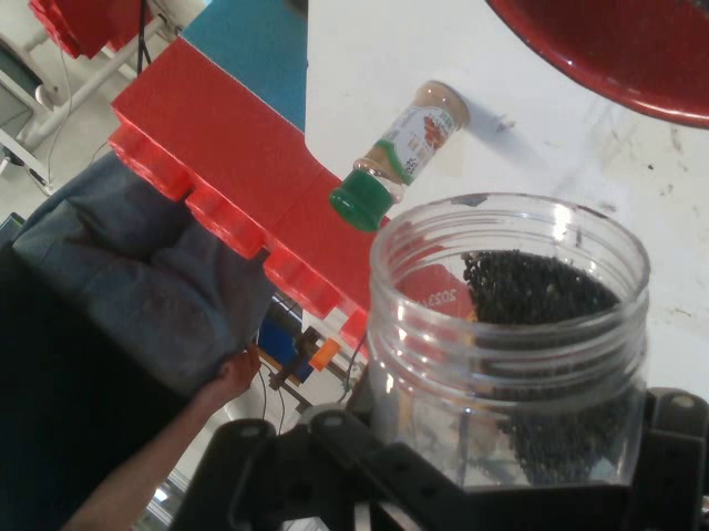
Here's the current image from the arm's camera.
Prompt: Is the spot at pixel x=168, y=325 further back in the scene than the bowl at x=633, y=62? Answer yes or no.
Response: Yes.

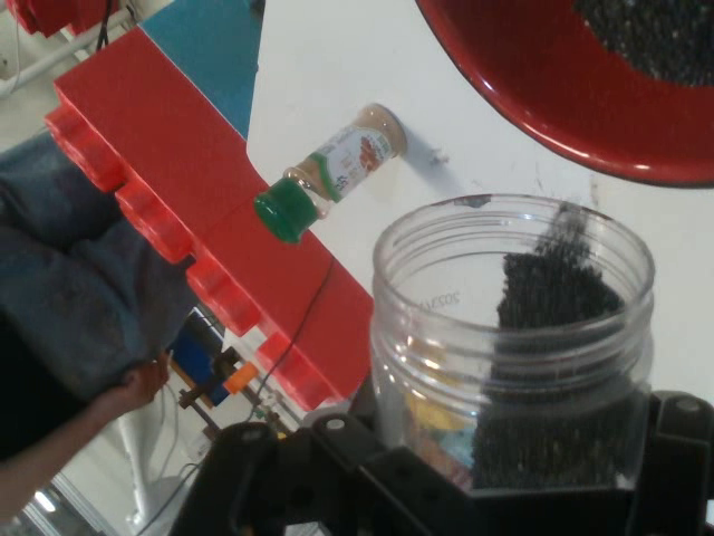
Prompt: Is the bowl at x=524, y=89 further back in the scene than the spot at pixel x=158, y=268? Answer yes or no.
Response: No.

